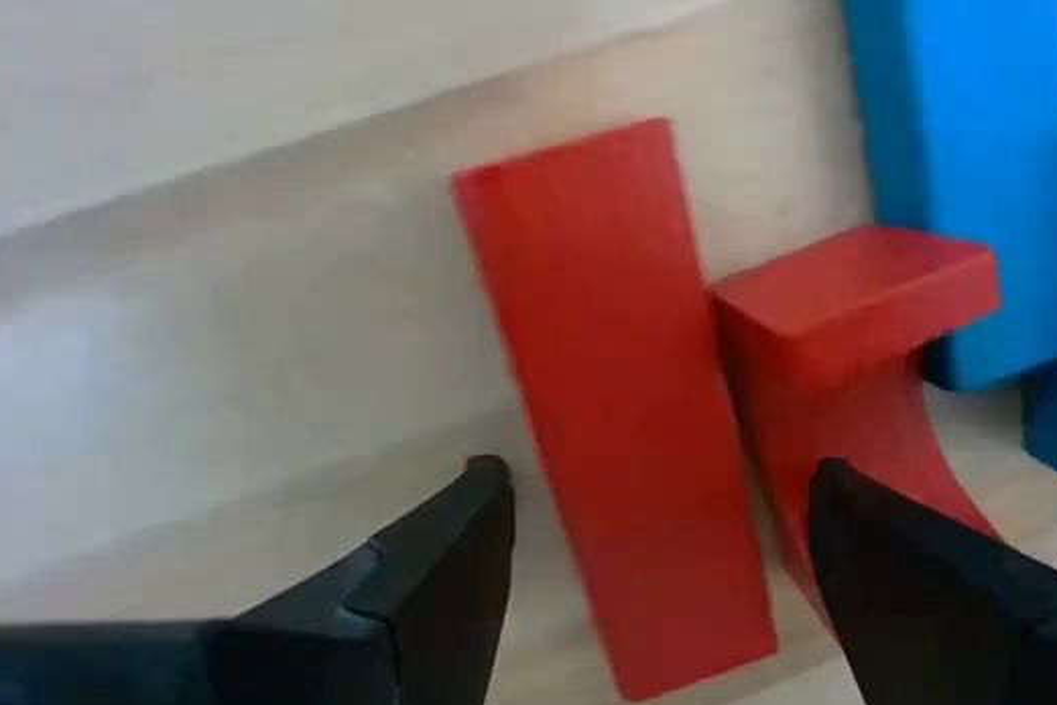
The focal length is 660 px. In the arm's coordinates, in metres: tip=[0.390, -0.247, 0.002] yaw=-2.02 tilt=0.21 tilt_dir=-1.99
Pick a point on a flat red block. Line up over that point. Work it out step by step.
Flat red block: pixel (608, 387)
Spot straight below the gripper: (664, 486)
Offset right in the picture ~ -0.012 m
Offset up in the picture ~ 0.022 m
Picture right, in the arm's axes = (cos(yaw), sin(yaw)) = (cos(-2.02), sin(-2.02)) = (-0.434, -0.901)
Picture up, in the arm's axes = (-sin(yaw), cos(yaw)) = (0.901, -0.434)
Move = offset right * picture right + offset up * picture up = -0.012 * (-0.434, -0.901) + 0.022 * (0.901, -0.434) = (0.025, 0.001) m
New position = tip + move = (0.390, -0.247) + (0.025, 0.001) = (0.415, -0.246) m
Length of the move = sqrt(0.025**2 + 0.001**2) = 0.025 m
Lined up to begin with (within 0.02 m)? 0.025 >= 0.02, so no
